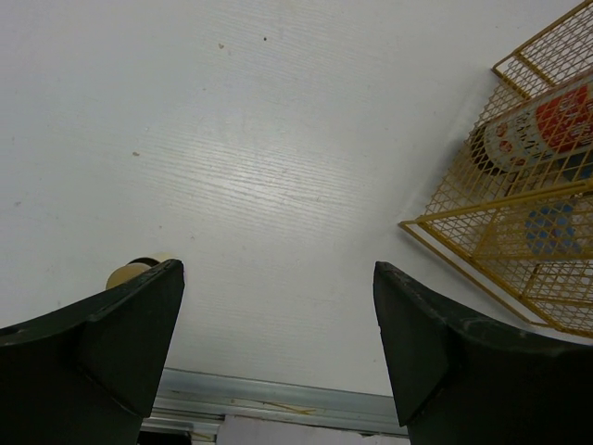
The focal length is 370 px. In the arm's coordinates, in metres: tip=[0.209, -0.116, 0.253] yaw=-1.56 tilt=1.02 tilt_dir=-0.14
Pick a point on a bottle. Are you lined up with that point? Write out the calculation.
Bottle: pixel (548, 127)
Where the gripper would land if lowered straight down: (229, 268)
Error right in the image ≈ 0.258 m
Error up in the image ≈ 0.122 m
Image right, in the arm's axes = (cos(yaw), sin(yaw)) = (cos(-1.56), sin(-1.56)) = (0.011, -1.000)
Image up, in the arm's axes = (-sin(yaw), cos(yaw)) = (1.000, 0.011)
Move = error right · image right + error up · image up = 0.258 · (0.011, -1.000) + 0.122 · (1.000, 0.011) = (0.125, -0.257) m
Goal = tip + move = (0.209, -0.116) + (0.125, -0.257) = (0.334, -0.373) m
Distance to move = √(0.125² + (-0.257)²) = 0.286 m
Lined up (within 0.02 m)? 0.286 ≥ 0.02, so no
